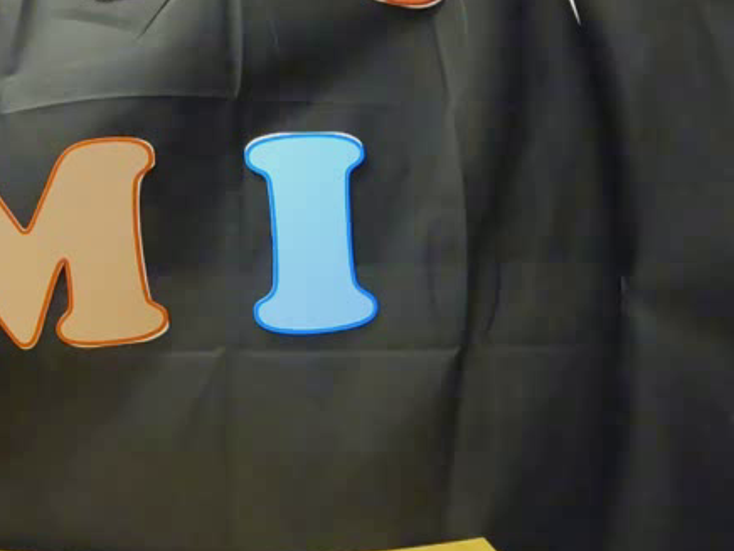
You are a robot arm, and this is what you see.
Prompt: I need to know: is the spot at 568,361 over 0.3 metres from the camera?
Response: Yes

Prompt: I need to know: is the spot at 670,347 over 0.34 metres from the camera?
Response: Yes

Prompt: I need to know: is the spot at 600,401 over 0.3 metres from the camera?
Response: Yes

Prompt: I need to know: is the spot at 14,248 over 0.3 metres from the camera?
Response: Yes

Prompt: I need to know: is the spot at 426,48 over 0.43 metres from the camera?
Response: Yes

Prompt: I need to know: is the spot at 231,546 over 1 metre from the camera?
Response: No

Prompt: How far does the camera sit from the spot at 431,428? Use meters.
Response: About 0.657 metres from the camera.

